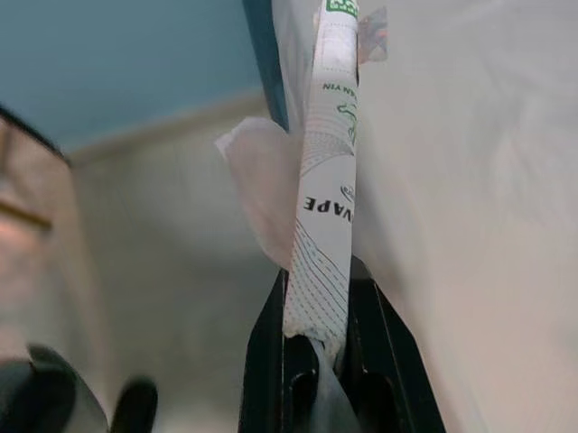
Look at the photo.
### please estimate depth for pixel (125, 304)
Roughly is fine.
Roughly 79 cm.

### Say whether pixel (475, 41) sits closer to the lens than pixel (298, 319) does.
No.

### Under 20 cm from the camera, pixel (481, 246)?
No.

### Please verify whether the lens is less than 72 cm from pixel (452, 80).
Yes.

### Range to pixel (461, 214)? Roughly is fine.
Roughly 26 cm.

### Pixel (298, 319) to pixel (475, 41), how far? Roughly is fine.
Roughly 35 cm.

